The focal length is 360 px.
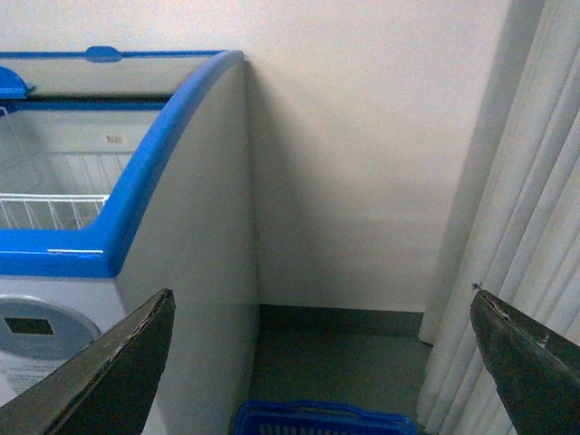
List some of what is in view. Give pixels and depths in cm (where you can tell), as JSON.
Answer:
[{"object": "grey oval display panel", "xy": [41, 327], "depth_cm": 29.8}, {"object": "blue plastic mesh basket", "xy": [321, 420]}]

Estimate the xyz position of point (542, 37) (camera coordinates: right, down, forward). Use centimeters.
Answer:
(35.1, -25.7, 49.7)

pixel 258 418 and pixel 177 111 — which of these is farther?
pixel 258 418

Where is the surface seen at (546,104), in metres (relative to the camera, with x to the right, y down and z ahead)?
(0.342, -0.156, 0.476)

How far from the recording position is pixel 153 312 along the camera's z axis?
0.283 ft

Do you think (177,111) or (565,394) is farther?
(177,111)

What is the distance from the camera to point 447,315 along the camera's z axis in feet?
2.572

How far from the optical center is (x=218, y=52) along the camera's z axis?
674mm

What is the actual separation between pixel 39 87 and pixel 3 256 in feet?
1.161

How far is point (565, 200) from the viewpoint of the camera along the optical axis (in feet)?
1.511

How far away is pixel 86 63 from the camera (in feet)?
2.062

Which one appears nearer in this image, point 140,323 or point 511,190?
point 140,323

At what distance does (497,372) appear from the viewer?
89 millimetres

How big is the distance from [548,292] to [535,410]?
50.7 centimetres

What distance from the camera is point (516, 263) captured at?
560 millimetres

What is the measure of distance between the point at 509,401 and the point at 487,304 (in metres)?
0.023

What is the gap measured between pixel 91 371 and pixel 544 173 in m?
0.585

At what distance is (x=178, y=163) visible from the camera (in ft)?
1.244
